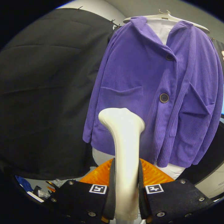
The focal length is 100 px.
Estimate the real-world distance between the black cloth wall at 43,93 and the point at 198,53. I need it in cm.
80.9 cm.
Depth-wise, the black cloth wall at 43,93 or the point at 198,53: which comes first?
The point at 198,53.
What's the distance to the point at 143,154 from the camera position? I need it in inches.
8.5 in.
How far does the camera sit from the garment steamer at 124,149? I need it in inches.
4.8 in.
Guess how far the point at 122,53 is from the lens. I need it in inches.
9.5 in.
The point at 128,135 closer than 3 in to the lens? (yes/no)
No.
